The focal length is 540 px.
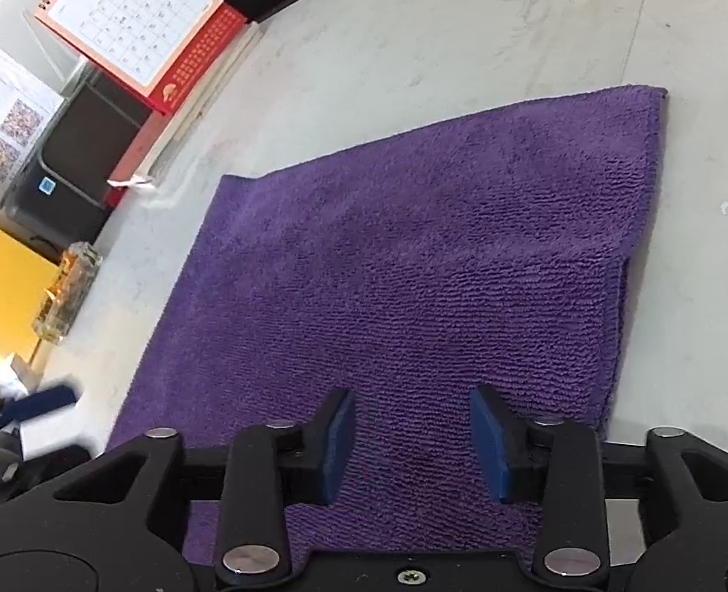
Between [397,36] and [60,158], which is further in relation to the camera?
[60,158]

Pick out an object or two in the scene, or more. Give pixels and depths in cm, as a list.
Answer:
- small bottle [63,298]: 62.4 cm
- black box [77,167]: 72.3 cm
- red desk calendar [134,22]: 59.2 cm

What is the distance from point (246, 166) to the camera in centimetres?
43.2

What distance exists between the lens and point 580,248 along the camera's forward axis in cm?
16.4

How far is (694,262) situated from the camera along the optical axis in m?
0.139

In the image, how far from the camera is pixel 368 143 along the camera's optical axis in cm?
30.2

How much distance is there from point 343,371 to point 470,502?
0.274 ft

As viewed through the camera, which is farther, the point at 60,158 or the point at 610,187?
the point at 60,158

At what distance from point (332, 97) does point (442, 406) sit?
28.2 centimetres

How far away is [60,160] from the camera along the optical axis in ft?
2.310

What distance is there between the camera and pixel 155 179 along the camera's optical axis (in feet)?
2.071

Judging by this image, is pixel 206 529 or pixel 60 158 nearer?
pixel 206 529

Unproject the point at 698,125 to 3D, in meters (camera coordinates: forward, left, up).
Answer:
(0.157, -0.116, 0.059)

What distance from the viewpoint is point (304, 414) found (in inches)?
8.72

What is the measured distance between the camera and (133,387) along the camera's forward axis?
0.368 metres

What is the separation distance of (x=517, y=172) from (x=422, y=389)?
0.094m

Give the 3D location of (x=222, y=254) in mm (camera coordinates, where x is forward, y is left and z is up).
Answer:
(363, 97, 28)
